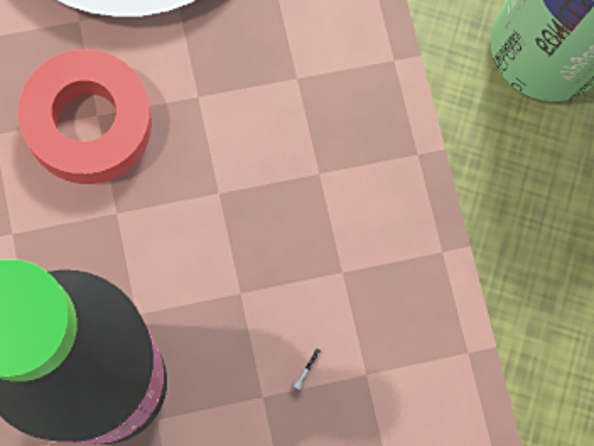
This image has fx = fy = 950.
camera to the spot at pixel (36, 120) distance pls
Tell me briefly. 47.0 cm or so.
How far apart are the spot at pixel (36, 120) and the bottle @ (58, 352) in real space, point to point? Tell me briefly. Best guess: 25.3 cm.
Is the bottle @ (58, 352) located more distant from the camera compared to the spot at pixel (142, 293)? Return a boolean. false
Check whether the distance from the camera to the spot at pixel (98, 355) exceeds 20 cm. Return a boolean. true
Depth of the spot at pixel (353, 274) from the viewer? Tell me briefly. Roughly 48.5 cm from the viewpoint.
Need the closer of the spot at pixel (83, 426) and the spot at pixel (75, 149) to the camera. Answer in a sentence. The spot at pixel (83, 426) is closer.
